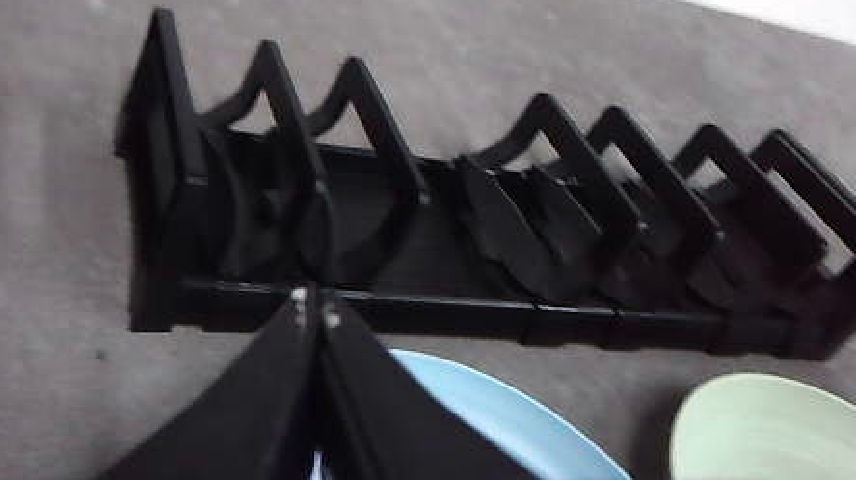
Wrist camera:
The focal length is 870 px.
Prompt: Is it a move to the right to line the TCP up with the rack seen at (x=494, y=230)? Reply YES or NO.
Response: YES

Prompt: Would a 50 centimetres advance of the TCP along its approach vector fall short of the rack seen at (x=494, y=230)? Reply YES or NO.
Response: NO

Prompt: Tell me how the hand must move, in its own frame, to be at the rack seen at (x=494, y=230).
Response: 9.1 centimetres right; 12.7 centimetres down; 29.9 centimetres forward

